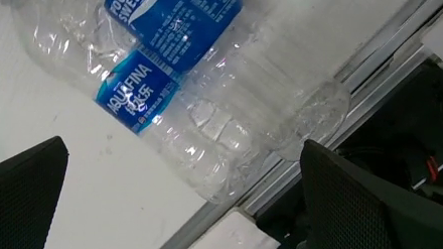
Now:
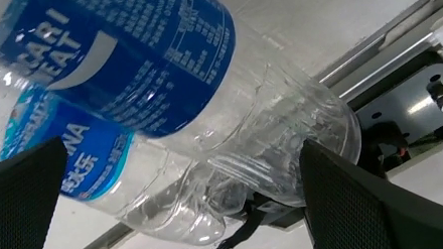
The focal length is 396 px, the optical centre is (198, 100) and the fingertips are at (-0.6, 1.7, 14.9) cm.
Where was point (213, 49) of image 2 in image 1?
[222, 4]
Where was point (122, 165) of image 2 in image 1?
[168, 101]
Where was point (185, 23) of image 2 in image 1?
out of view
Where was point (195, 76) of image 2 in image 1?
[208, 15]
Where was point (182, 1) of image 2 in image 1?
out of view
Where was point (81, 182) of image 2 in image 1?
[140, 106]
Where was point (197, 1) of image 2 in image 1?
out of view
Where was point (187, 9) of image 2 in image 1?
out of view
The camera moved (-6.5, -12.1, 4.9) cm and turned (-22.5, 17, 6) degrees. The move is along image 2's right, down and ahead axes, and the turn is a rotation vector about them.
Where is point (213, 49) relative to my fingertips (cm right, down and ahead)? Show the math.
Match in image 1: (222, 4)
Lens distortion: small
With the camera's turn undone = (222, 4) rotated by (22.5, -17, -6) degrees = (71, -193)
Shift in y = -193 − 49 = -242 px
Pixels from centre = -193 − 100 = -293 px
Depth = (focal length × move down − pixels from centre × move ahead) / shift = (396 × (-12.1) − (-293) × 4.9) / (-242) = (-4791.6 − (-1435.7)) / (-242) = -3355.9 / (-242) = 13.9 cm
Right of the camera = (x − centre x) × depth / focal length = (213 − 198) × 13.9 / 396 = 0.5 cm
Down from the camera = (y − centre y) × depth / focal length = (49 − 100) × 13.9 / 396 = -1.8 cm
From the fingertips = (right, down, depth) − fingertips = (0.5, -1.8, 13.9) − (-0.6, 1.7, 14.9) = (1.1, -3.5, -1.0) cm
Would the fingertips close on that exact spot? no
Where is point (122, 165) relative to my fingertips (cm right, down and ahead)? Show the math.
Match in image 1: (168, 101)
Lens distortion: small
With the camera's turn undone = (168, 101) rotated by (22.5, -17, -6) degrees = (25, -59)
Shift in y = -59 − 165 = -224 px
Pixels from centre = -59 − 100 = -159 px
Depth = (focal length × move down − pixels from centre × move ahead) / shift = (396 × (-12.1) − (-159) × 4.9) / (-224) = (-4791.6 − (-779.1)) / (-224) = -4012.5 / (-224) = 17.9 cm
Right of the camera = (x − centre x) × depth / focal length = (122 − 198) × 17.9 / 396 = -3.4 cm
Down from the camera = (y − centre y) × depth / focal length = (165 − 100) × 17.9 / 396 = 2.9 cm
From the fingertips = (right, down, depth) − fingertips = (-3.4, 2.9, 17.9) − (-0.6, 1.7, 14.9) = (-2.8, 1.2, 3.0) cm
Would the fingertips close on that exact spot? no
